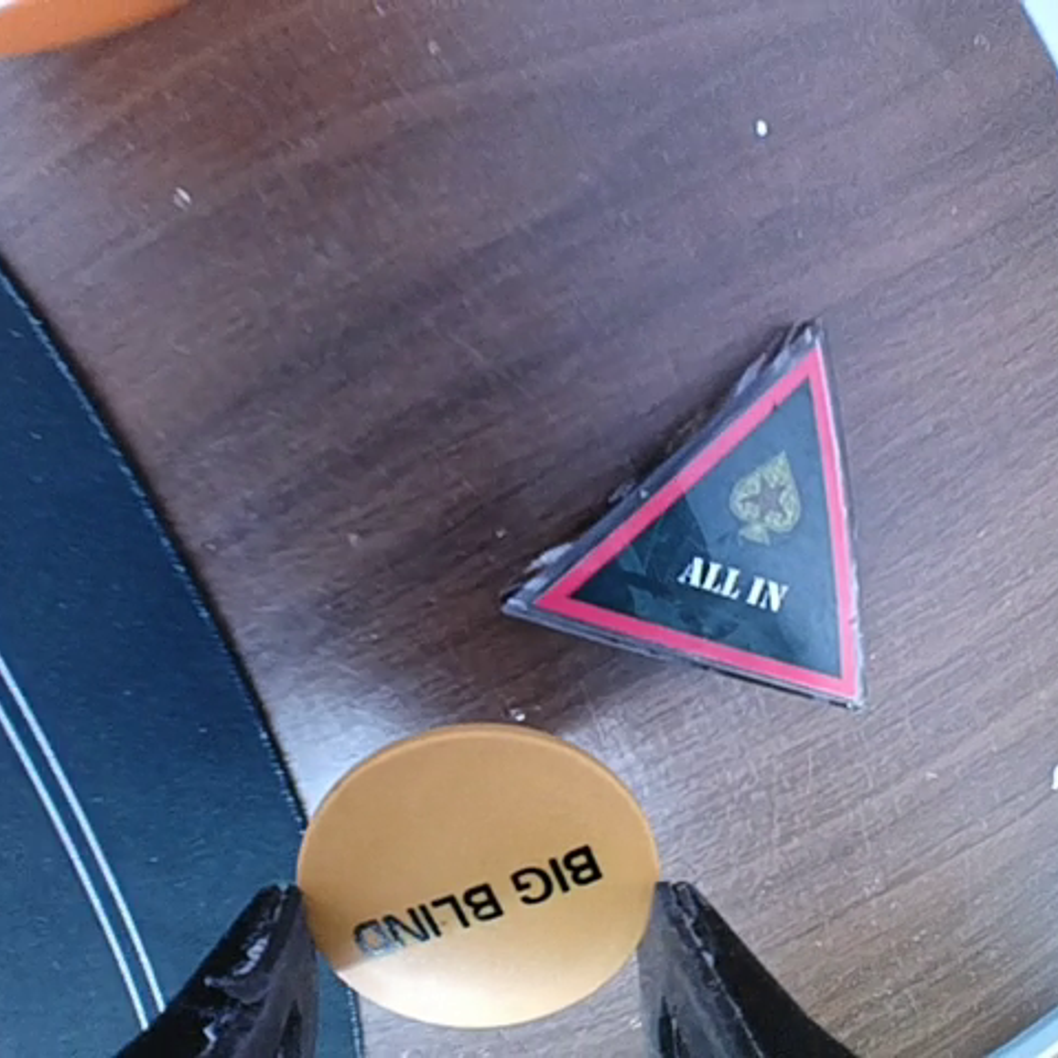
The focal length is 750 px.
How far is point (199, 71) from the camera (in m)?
0.108
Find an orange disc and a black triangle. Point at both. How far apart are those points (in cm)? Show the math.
Orange disc: pixel (479, 865), depth ≈ 8.7 cm
Black triangle: pixel (717, 567), depth ≈ 11.4 cm
Offset in the image plane ≈ 5.2 cm
Depth offset = 11.4 - 8.7 = 2.7 cm
Straight-line distance = √(offset in the image plane² + depth offset²) = √(5.2² + 2.7²) = 5.9 cm
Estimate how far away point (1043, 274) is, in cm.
11.4
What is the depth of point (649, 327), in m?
0.116
